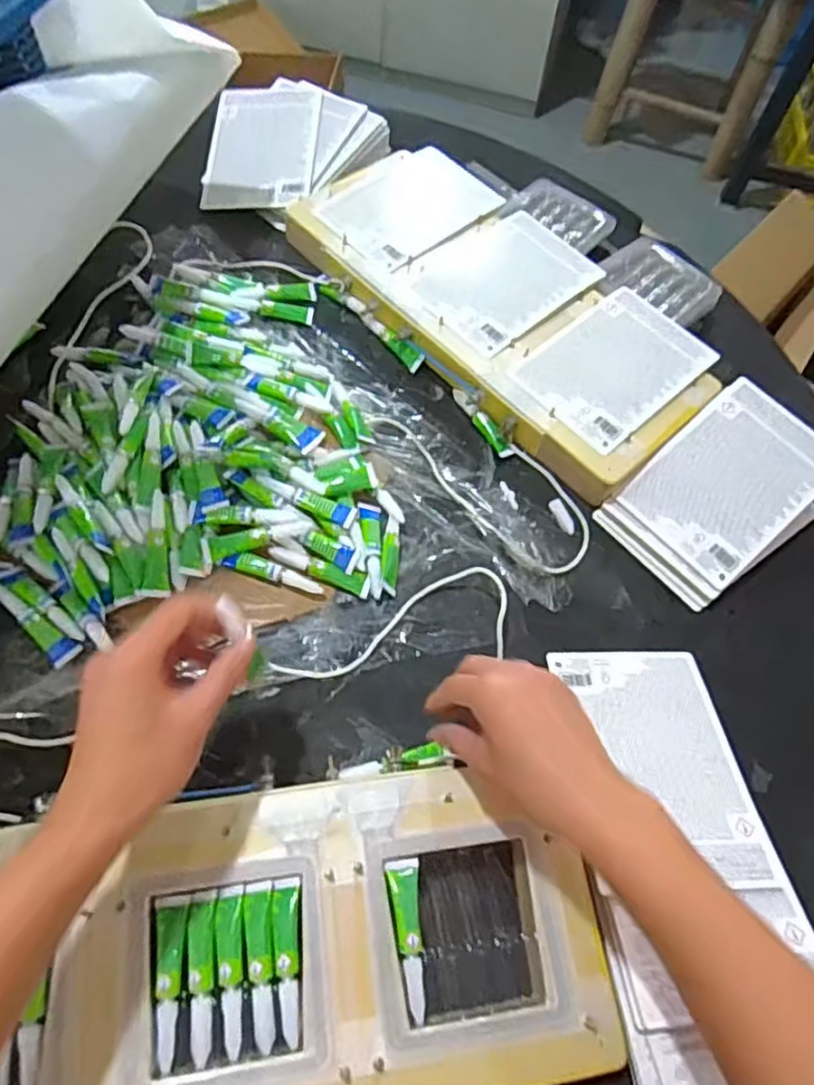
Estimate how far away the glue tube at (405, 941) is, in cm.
39.2
